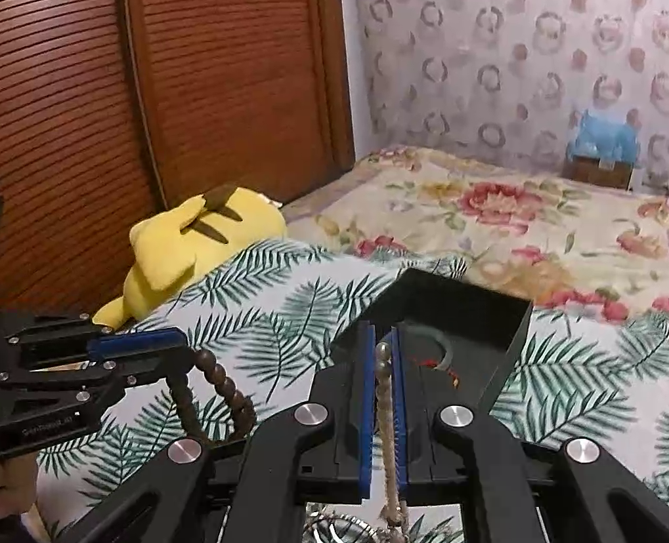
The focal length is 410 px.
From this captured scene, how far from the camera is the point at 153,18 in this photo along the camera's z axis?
777mm

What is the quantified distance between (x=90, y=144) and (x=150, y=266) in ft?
1.268

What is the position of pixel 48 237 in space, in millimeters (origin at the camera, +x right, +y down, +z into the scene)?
(-671, -60, 770)

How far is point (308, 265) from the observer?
525 millimetres

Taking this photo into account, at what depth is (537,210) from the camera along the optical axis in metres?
1.123

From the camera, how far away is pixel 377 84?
2.241m

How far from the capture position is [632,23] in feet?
4.077

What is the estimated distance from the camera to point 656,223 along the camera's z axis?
0.945 meters

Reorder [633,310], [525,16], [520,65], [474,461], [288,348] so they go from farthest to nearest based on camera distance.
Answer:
[520,65] → [525,16] → [633,310] → [288,348] → [474,461]

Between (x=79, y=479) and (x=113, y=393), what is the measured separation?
217 millimetres

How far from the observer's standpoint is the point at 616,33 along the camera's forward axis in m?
1.326

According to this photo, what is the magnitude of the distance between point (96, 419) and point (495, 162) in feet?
7.424

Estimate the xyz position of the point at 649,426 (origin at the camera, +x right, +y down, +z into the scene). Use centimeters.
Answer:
(25.0, 13.6, 23.9)

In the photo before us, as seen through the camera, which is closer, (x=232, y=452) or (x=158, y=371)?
(x=232, y=452)

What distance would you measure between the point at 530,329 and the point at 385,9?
221.2 centimetres

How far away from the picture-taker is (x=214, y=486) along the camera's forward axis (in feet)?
0.234

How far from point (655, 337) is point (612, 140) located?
5.806 feet

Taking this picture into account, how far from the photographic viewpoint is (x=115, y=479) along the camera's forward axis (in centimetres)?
28.8

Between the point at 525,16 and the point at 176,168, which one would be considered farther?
the point at 525,16

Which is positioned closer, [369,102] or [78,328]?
[78,328]

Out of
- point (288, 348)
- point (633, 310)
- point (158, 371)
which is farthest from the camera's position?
point (633, 310)

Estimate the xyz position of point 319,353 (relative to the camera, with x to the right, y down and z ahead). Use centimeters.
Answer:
(-1.6, 8.1, 39.5)

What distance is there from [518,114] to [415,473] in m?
2.200
